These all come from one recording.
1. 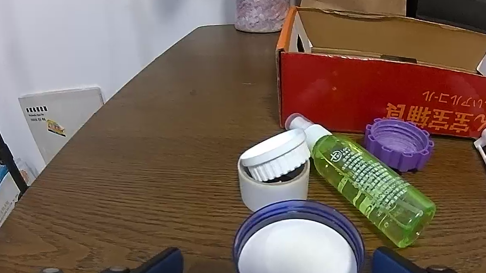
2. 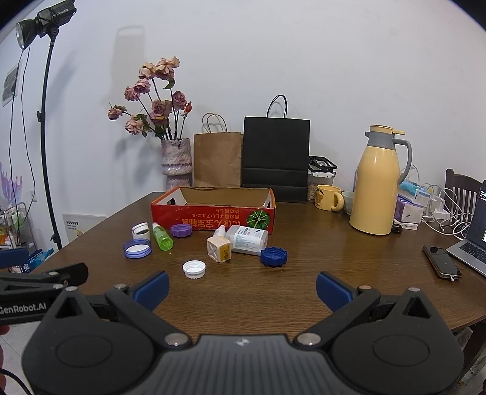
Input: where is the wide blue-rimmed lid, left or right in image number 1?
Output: right
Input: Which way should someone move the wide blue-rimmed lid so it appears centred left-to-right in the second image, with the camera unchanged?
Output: right
